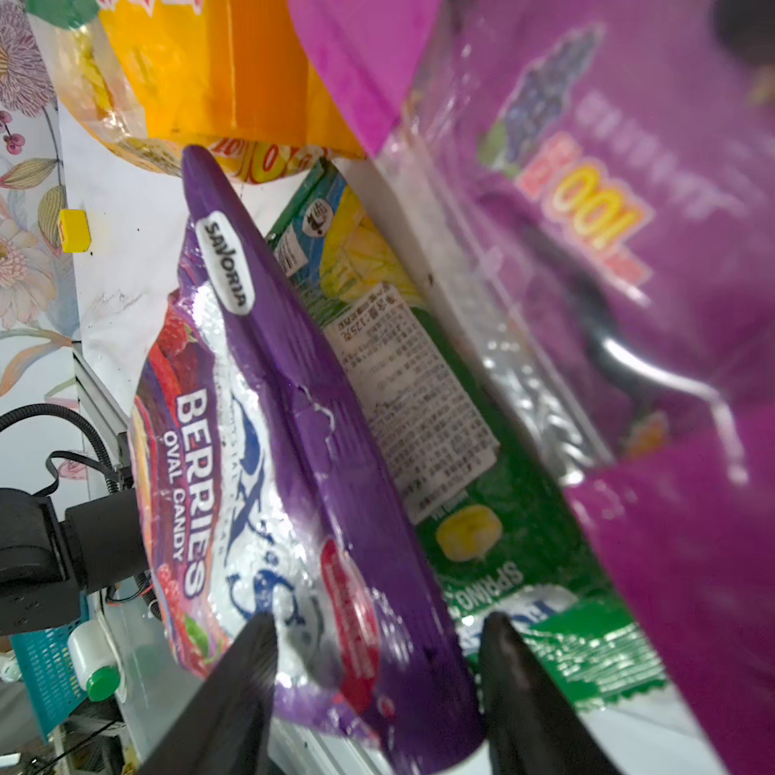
**How do I reposition the tool tip sideways and up or down so it's aimed at the green packet seen at (508, 550) (cm)?**
About 3.4 cm to the right and 0.4 cm up.

**Measure the sideways offset of the purple packet seen at (271, 509) from the jaws. Report lengths in cm.**
2.1 cm to the left or so.

**What is the projected distance from the fingertips to the green packet seen at (508, 550) along the approach direction (cm)?**
Approximately 1.8 cm.

